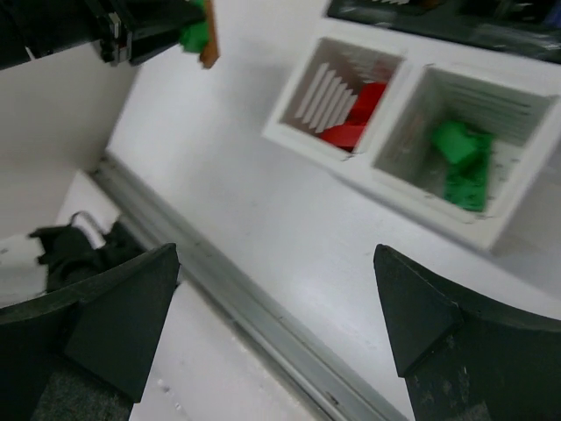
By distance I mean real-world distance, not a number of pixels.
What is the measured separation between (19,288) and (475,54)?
505 mm

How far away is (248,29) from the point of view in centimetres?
49.9

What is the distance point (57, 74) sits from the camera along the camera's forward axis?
1.960 ft

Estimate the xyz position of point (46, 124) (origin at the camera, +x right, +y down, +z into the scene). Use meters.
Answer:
(-0.441, -0.152, 0.622)

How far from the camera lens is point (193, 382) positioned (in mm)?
455

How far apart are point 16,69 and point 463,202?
0.685 m

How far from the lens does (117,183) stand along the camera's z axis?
0.637 m

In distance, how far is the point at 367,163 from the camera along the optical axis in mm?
231

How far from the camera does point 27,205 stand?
66.1cm

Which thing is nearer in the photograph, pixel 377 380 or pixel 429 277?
pixel 429 277

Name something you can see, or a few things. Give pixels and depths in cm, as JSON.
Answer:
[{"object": "held lego", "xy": [195, 33], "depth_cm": 34.9}, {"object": "rail", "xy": [263, 317], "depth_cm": 42.0}]

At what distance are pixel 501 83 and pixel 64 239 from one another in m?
0.501

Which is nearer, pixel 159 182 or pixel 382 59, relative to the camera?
pixel 382 59

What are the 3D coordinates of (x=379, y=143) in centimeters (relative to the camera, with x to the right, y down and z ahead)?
(6.1, -4.3, 22.9)

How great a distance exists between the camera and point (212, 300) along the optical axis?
469 millimetres

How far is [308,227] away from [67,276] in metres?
0.310

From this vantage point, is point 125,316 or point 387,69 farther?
point 387,69

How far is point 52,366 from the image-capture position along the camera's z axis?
7.2 cm
